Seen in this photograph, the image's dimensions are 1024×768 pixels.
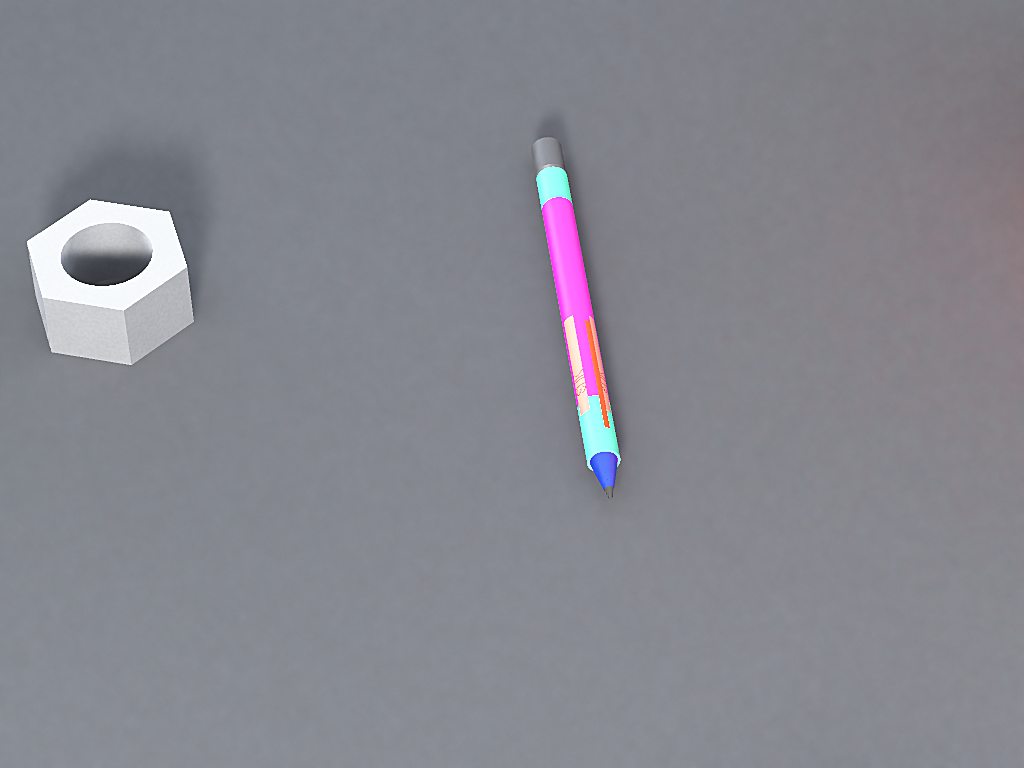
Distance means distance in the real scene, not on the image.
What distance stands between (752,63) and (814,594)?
0.549ft

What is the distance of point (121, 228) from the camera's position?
0.82 meters

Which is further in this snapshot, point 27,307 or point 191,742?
point 27,307

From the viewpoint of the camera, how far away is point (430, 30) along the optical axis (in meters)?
0.89

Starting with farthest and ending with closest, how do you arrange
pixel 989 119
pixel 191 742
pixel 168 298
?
pixel 989 119 → pixel 168 298 → pixel 191 742

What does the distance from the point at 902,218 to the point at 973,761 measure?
6.17 inches

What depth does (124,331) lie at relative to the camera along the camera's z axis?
803 mm

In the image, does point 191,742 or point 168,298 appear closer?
point 191,742

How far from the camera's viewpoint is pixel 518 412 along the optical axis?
0.80m

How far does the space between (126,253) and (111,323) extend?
0.03 meters

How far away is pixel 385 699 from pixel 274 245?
13.6cm

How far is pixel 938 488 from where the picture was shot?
77.9 cm

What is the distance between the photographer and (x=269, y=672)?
2.455 feet

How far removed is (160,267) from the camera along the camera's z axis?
0.81 meters

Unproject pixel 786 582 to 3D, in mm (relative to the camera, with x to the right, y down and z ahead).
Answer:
(56, 41, 761)

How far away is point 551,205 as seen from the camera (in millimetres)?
834

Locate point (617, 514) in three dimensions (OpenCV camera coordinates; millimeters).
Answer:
(22, 27, 776)
